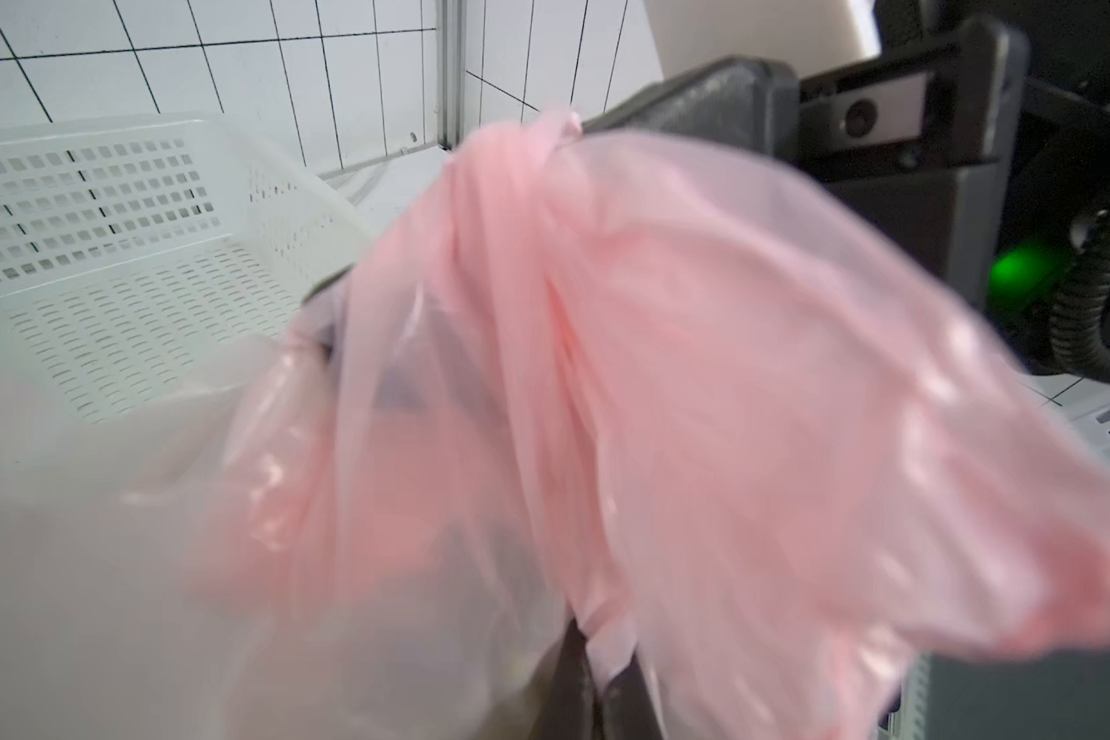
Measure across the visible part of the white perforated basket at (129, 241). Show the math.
True size ≈ 23.3 cm
Opposite edges: (143, 119), (153, 396)
Size in the image = sqrt((153 - 143)^2 + (396 - 119)^2) = 277 px
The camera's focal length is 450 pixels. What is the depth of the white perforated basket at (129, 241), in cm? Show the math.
Distance = focal length * true size / size in the image = 450 * 23.3 / 277 = 37.9 cm
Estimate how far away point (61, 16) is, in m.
0.36
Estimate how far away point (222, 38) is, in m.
0.45
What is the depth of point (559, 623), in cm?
8.2
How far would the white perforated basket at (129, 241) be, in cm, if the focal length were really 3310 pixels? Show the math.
Distance = focal length * true size / size in the image = 3310 * 23.3 / 277 = 278.4 cm
